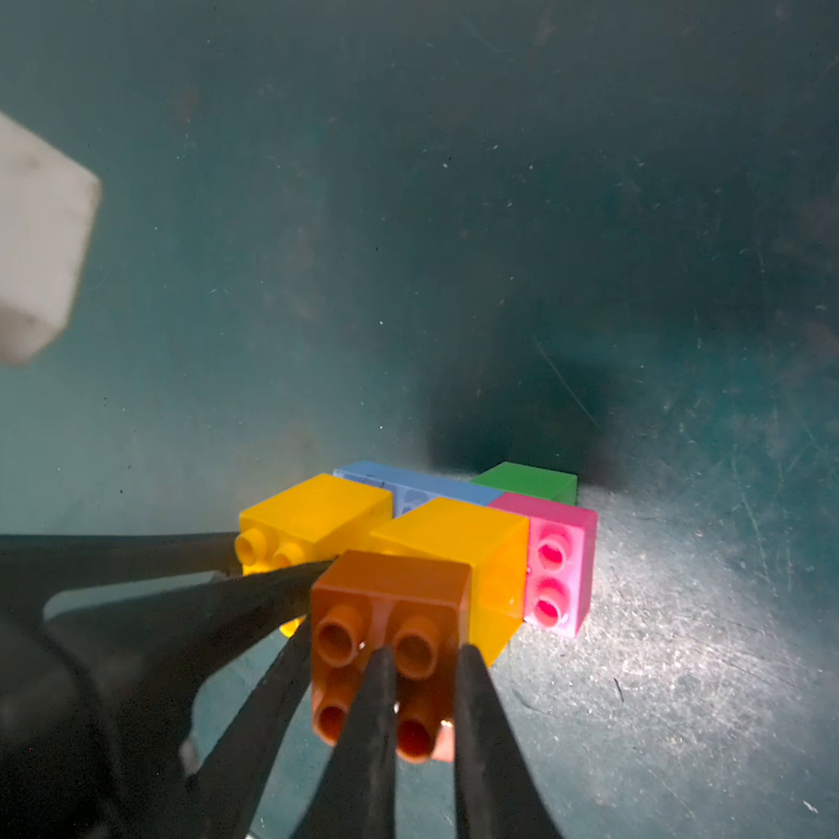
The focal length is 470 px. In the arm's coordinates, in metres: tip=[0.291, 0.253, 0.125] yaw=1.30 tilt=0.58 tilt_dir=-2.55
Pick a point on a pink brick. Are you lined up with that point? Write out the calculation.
Pink brick: at (560, 561)
Where the gripper would land: (413, 680)
Offset right in the image ≈ 0.020 m
Offset up in the image ≈ 0.008 m
Image right, in the arm's axes = (cos(yaw), sin(yaw)) = (cos(1.30), sin(1.30)) = (0.267, 0.964)
Image up, in the arm's axes = (-sin(yaw), cos(yaw)) = (-0.964, 0.267)
Move = offset right × image right + offset up × image up = 0.020 × (0.267, 0.964) + 0.008 × (-0.964, 0.267) = (-0.002, 0.021) m
Target = tip + move = (0.291, 0.253) + (-0.002, 0.021) = (0.289, 0.274) m
Distance to move = √((-0.002)² + 0.021²) = 0.021 m
Lined up (within 0.02 m)? 0.021 ≥ 0.02, so no
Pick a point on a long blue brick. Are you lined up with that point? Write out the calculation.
Long blue brick: at (414, 487)
Where the gripper would land: (413, 680)
Offset right in the image ≈ -0.029 m
Offset up in the image ≈ 0.020 m
Image right, in the arm's axes = (cos(yaw), sin(yaw)) = (cos(1.30), sin(1.30)) = (0.267, 0.964)
Image up, in the arm's axes = (-sin(yaw), cos(yaw)) = (-0.964, 0.267)
Move = offset right × image right + offset up × image up = -0.029 × (0.267, 0.964) + 0.020 × (-0.964, 0.267) = (-0.027, -0.023) m
Target = tip + move = (0.291, 0.253) + (-0.027, -0.023) = (0.264, 0.230) m
Distance to move = √((-0.027)² + (-0.023)²) = 0.035 m
Lined up (within 0.02 m)? 0.035 ≥ 0.02, so no
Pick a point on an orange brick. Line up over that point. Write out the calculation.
Orange brick: at (385, 602)
Where the gripper would land: (413, 680)
Offset right in the image ≈ -0.004 m
Offset up in the image ≈ 0.017 m
Image right, in the arm's axes = (cos(yaw), sin(yaw)) = (cos(1.30), sin(1.30)) = (0.267, 0.964)
Image up, in the arm's axes = (-sin(yaw), cos(yaw)) = (-0.964, 0.267)
Move = offset right × image right + offset up × image up = -0.004 × (0.267, 0.964) + 0.017 × (-0.964, 0.267) = (-0.017, 0.001) m
Target = tip + move = (0.291, 0.253) + (-0.017, 0.001) = (0.274, 0.254) m
Distance to move = √((-0.017)² + 0.001²) = 0.017 m
Lined up before the move (within 0.02 m)? 0.017 < 0.02, so yes
